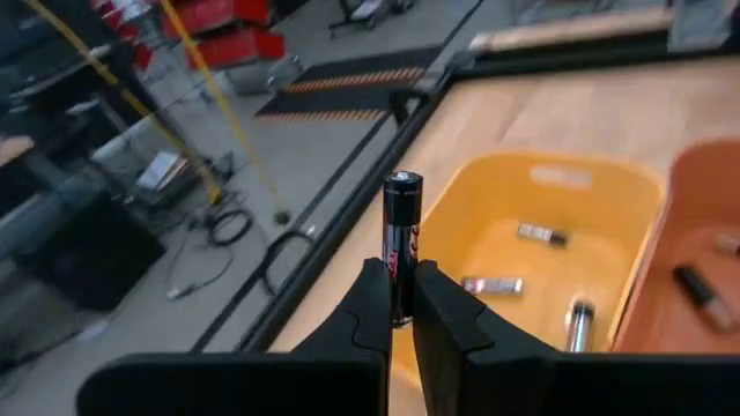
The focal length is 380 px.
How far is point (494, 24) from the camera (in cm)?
292.2
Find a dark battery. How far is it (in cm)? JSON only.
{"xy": [402, 225], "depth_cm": 9.7}
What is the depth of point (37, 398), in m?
1.768
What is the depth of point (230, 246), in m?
2.091
